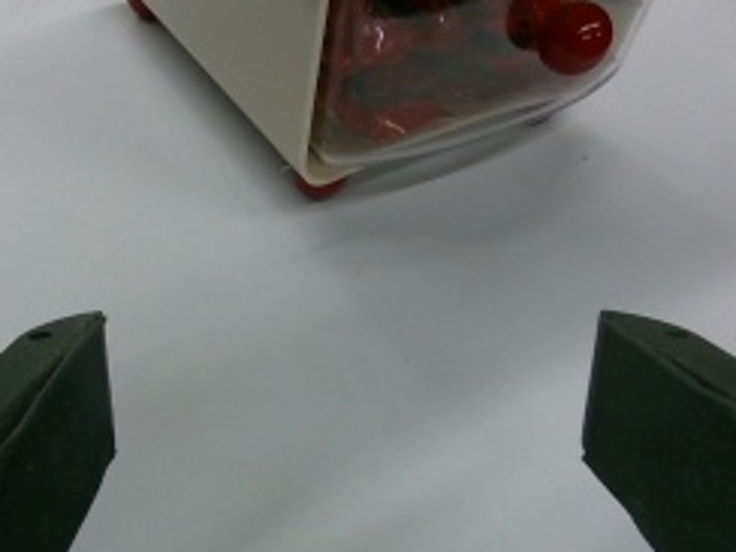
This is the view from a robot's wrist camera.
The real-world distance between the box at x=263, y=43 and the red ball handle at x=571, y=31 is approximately 7 cm.
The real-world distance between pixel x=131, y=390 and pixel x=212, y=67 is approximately 11 cm.
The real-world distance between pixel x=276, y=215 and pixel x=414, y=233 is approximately 4 cm.
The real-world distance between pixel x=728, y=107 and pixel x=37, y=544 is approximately 29 cm.
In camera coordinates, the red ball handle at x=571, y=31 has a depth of 16 cm.
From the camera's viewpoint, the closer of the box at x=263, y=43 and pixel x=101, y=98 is the box at x=263, y=43.
